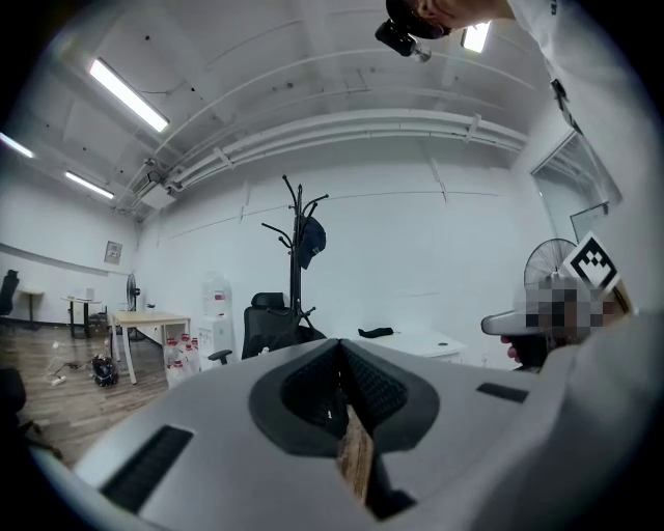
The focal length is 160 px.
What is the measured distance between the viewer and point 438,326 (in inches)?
47.73

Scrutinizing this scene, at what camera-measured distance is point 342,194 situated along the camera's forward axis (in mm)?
1616

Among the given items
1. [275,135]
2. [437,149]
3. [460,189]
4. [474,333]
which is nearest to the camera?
[474,333]

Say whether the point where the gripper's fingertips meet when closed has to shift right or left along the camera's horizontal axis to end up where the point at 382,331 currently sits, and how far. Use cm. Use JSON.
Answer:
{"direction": "right", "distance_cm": 38.7}

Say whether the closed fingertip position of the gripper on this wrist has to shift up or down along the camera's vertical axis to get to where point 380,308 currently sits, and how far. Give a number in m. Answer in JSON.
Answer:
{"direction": "down", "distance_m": 0.342}

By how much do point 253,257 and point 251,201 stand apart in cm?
78.3

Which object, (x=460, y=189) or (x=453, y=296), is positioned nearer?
(x=453, y=296)

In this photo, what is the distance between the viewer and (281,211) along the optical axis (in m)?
1.698

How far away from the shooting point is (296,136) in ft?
4.480

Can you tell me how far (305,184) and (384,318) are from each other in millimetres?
1699

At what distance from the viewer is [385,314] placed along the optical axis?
1313mm

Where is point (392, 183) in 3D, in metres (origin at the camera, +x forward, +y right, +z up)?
(1.558, 0.635, 0.900)

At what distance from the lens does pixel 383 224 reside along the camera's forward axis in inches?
58.15

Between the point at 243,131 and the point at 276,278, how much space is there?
7.136 ft

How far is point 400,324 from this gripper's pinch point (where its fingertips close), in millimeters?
1384

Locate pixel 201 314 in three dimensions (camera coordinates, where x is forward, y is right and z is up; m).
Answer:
(1.371, -1.470, -0.559)

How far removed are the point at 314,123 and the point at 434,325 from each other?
2.211 meters

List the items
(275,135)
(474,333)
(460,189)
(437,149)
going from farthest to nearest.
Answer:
(437,149) > (460,189) > (275,135) > (474,333)

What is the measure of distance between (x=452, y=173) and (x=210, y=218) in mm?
3331

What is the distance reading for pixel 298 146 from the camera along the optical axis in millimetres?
1462

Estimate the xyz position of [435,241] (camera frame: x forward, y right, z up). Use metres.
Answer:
(1.364, 0.974, 0.226)

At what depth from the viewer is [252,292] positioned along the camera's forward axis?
1556mm

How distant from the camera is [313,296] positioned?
4.751ft

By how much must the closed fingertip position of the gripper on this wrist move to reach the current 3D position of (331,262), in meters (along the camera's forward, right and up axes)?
(1.374, -0.043, 0.066)

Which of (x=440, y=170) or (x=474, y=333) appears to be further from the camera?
(x=440, y=170)

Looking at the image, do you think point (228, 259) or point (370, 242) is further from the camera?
point (228, 259)

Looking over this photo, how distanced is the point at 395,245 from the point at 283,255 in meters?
1.123
